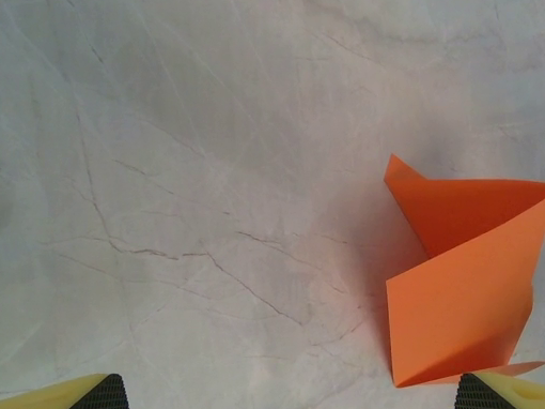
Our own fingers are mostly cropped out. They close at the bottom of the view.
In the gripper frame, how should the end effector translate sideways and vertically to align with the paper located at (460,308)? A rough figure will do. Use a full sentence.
To center the paper located at (460,308) on the tool axis, the gripper moves 0.09 m to the right and 0.06 m down.
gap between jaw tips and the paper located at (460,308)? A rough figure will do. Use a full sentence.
The distance from the fingertips to the paper located at (460,308) is 0.16 m.
